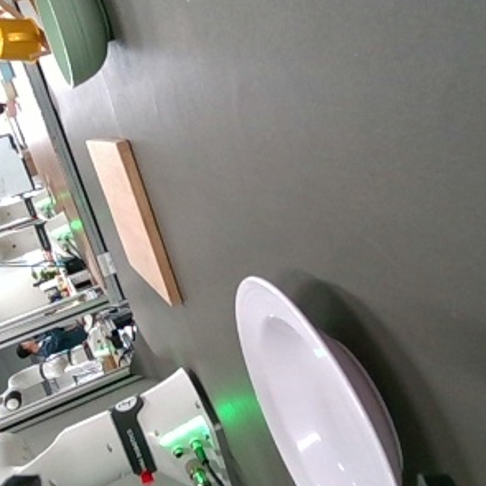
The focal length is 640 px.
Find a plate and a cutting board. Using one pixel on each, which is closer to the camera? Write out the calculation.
Plate: pixel (330, 425), depth ≈ 46.1 cm
Cutting board: pixel (111, 154), depth ≈ 89.6 cm
Depths: 46.1 < 89.6
Closer: plate
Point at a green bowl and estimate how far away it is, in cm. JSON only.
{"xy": [70, 9], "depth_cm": 65.3}
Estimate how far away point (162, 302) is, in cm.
107.6
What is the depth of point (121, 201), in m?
0.991
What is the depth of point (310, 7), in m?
0.294
